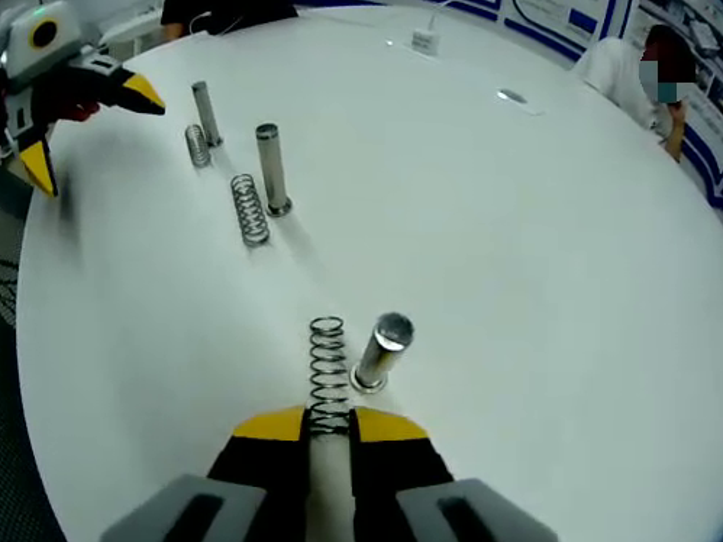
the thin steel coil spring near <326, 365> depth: 5.2 inches
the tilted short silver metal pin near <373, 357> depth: 3.7 inches
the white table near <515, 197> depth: 8.3 inches
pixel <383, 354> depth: 3.4 inches
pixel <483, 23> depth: 61.7 inches
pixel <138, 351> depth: 4.8 inches
